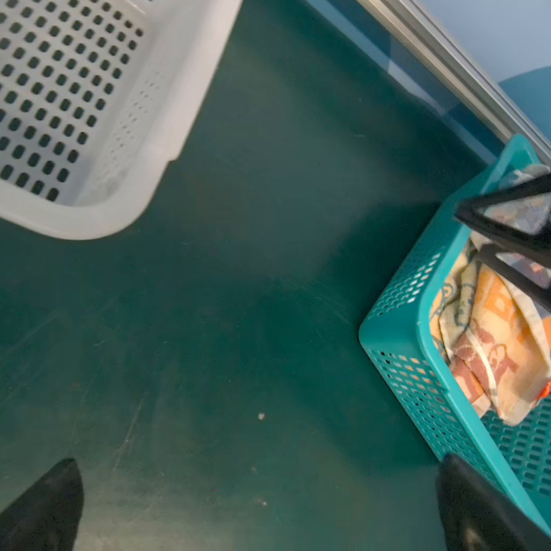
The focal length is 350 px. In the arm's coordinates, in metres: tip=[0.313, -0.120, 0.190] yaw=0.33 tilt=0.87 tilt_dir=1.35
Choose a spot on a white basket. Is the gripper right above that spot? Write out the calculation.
White basket: pixel (180, 100)
Spot straight below the gripper: (121, 386)
Offset right in the image ≈ -0.002 m
Offset up in the image ≈ 0.143 m
Image right, in the arm's axes = (cos(yaw), sin(yaw)) = (cos(0.33), sin(0.33)) = (0.946, 0.324)
Image up, in the arm's axes = (-sin(yaw), cos(yaw)) = (-0.324, 0.946)
Move = offset right * image right + offset up * image up = -0.002 * (0.946, 0.324) + 0.143 * (-0.324, 0.946) = (-0.048, 0.135) m
New position = tip + move = (0.313, -0.120) + (-0.048, 0.135) = (0.265, 0.015) m
Distance to move = sqrt((-0.048)^2 + 0.135^2) = 0.143 m
Lined up (within 0.02 m)? 0.143 >= 0.02, so no
